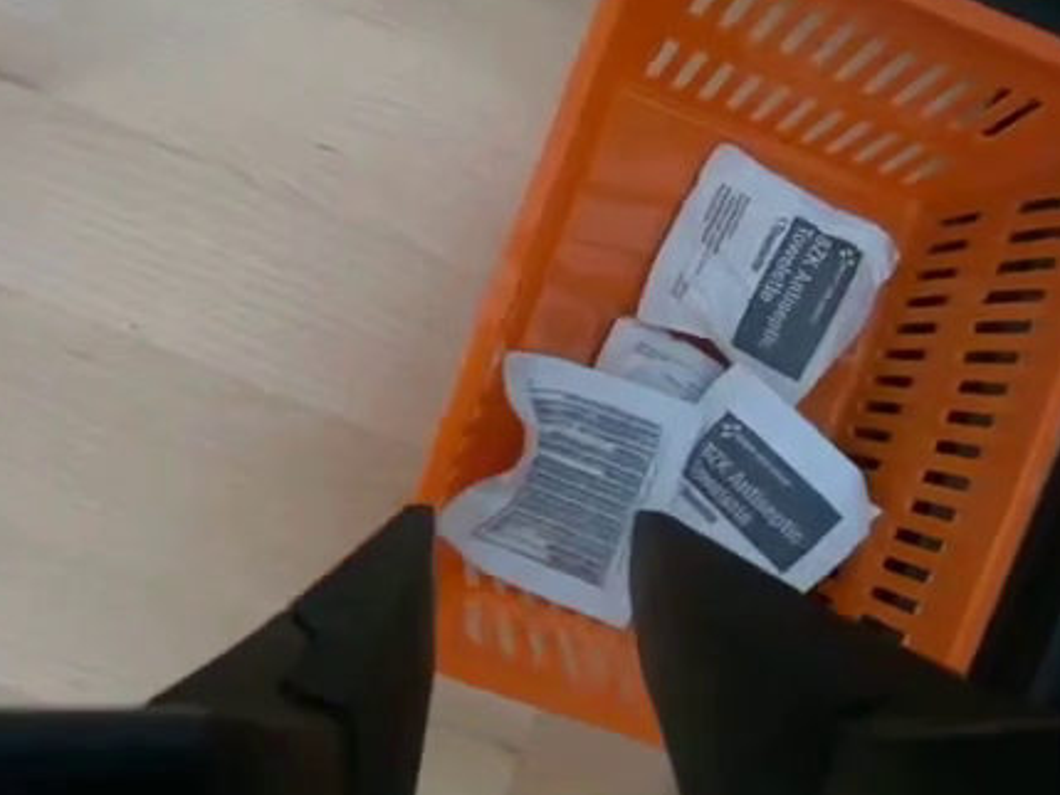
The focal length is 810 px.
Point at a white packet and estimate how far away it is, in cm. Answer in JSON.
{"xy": [772, 267], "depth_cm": 19.5}
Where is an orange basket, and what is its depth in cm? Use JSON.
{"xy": [964, 129], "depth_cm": 17.4}
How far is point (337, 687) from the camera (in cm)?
6.2
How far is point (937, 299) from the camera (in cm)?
18.8
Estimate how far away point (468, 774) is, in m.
0.212
